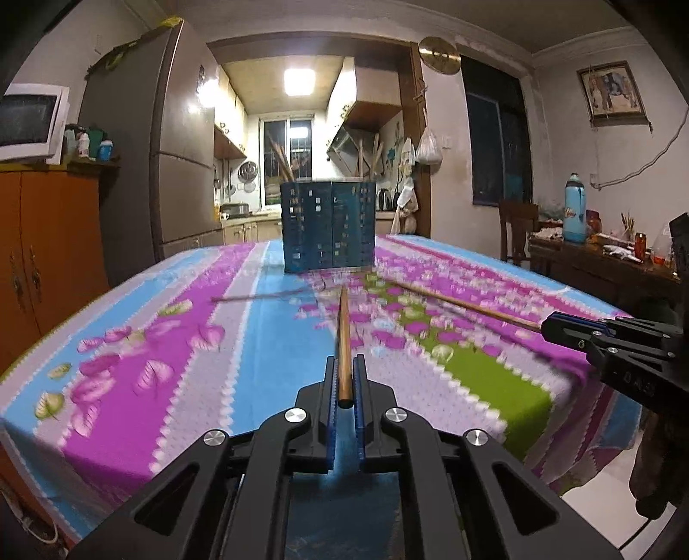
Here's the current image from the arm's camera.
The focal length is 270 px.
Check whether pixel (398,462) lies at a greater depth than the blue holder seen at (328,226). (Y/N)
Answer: N.
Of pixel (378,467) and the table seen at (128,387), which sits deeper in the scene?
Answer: The table seen at (128,387).
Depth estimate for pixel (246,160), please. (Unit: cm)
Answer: 315.8 cm.
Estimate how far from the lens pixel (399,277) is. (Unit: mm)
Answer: 371 mm.
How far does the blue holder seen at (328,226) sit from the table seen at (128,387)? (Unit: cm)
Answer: 32.4 cm.
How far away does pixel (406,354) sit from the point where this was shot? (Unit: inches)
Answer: 7.1 in.
